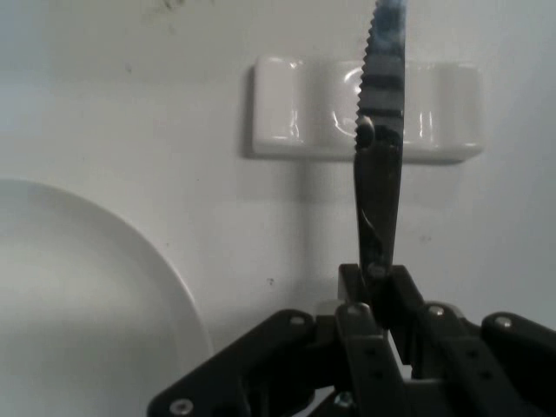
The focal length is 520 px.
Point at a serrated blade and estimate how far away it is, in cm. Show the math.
Pixel: (379, 139)
Endpoints: (356, 139), (402, 141)
Span in the image = √((402 − 356)² + (141 − 139)²) = 46 px
Physical span ≈ 1.5 cm
Distance = focal length × physical span / span in the image = 520 × 1.5 / 46 = 17.0 cm
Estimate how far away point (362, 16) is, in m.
0.257
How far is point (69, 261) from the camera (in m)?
0.239
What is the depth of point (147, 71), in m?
0.249
